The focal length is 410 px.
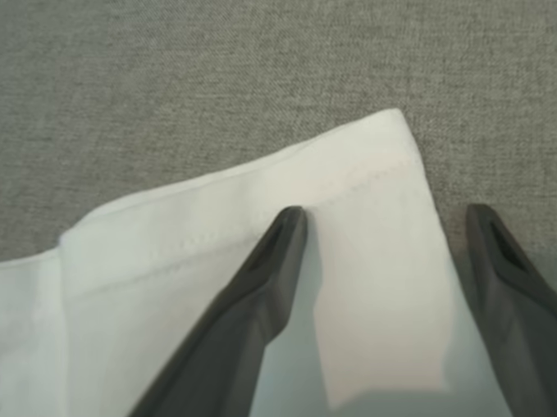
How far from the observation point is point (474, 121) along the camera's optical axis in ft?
0.299

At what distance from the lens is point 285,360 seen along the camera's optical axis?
9.6 cm

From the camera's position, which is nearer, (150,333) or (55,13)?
(150,333)

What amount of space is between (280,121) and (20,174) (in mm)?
82

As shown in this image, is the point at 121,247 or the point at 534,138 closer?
the point at 534,138

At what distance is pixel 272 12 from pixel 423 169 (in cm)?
6.8

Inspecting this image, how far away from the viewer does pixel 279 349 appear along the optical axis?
9.7cm

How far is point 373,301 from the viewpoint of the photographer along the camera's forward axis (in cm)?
9.1

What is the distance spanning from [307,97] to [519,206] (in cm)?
6.1

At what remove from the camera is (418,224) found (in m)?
0.091

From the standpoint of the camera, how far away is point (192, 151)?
11.8cm

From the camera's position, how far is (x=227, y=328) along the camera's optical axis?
0.247 ft

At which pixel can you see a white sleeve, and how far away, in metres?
[172,242], 0.113 metres

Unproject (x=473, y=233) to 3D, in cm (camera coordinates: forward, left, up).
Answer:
(8.2, -4.2, -0.6)

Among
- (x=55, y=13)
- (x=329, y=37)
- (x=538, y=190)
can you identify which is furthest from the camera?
(x=55, y=13)

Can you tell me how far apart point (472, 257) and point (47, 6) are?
17.0 cm

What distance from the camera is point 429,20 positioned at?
0.337 ft

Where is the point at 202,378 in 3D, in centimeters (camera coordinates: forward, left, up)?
(6.8, 1.1, -2.6)
